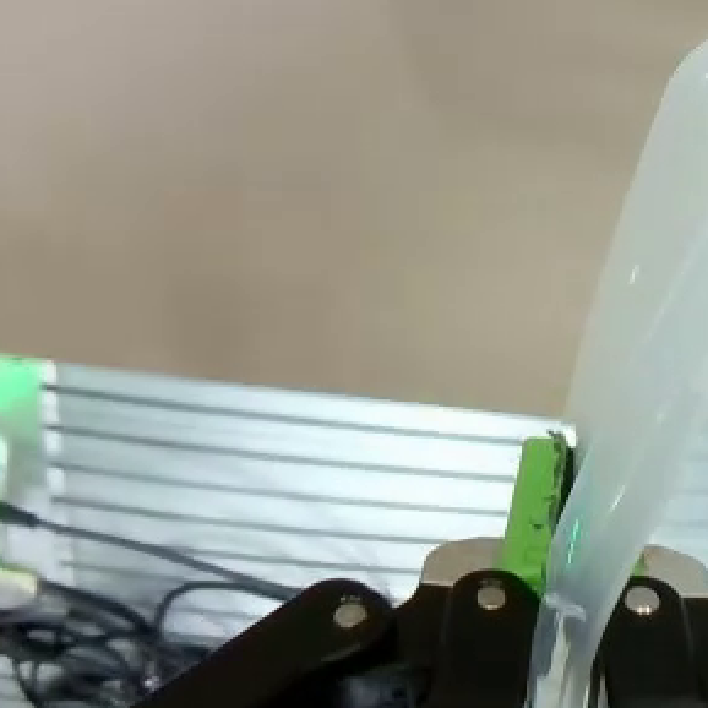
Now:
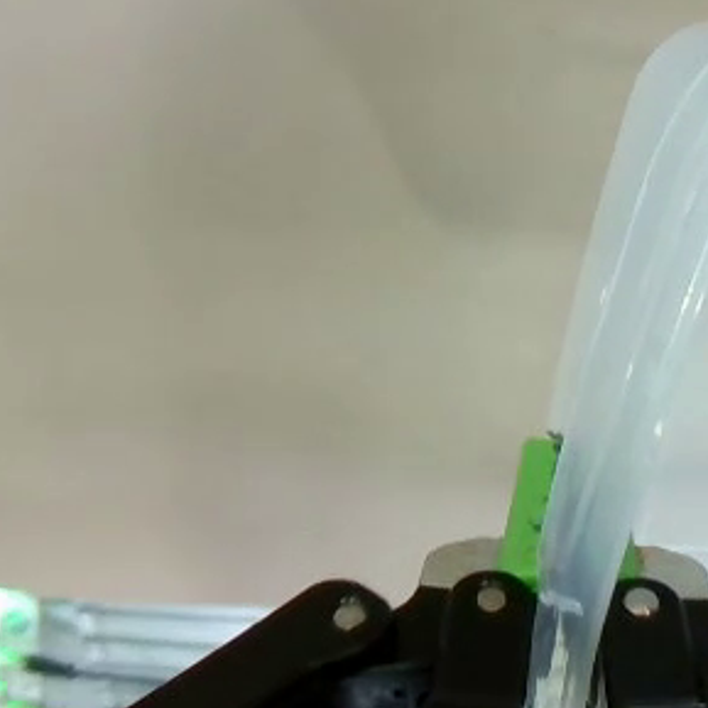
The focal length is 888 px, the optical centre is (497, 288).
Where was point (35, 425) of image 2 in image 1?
[13, 123]
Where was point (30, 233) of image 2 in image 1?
out of view
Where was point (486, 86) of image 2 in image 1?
out of view
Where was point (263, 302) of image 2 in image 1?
[241, 15]
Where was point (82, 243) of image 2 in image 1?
out of view
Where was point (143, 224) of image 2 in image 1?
out of view
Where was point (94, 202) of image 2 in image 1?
out of view
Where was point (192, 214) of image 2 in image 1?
out of view
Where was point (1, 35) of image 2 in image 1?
out of view
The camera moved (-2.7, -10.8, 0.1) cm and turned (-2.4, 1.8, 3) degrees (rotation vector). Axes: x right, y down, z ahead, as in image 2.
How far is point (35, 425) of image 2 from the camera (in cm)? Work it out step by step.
Same point in image 1: (13, 123)
Lens distortion: too large to triangulate
Depth ≈ 27.3 cm
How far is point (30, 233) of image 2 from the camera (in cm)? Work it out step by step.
Same point in image 1: out of view, so can't triangulate
Depth ≈ 25.1 cm
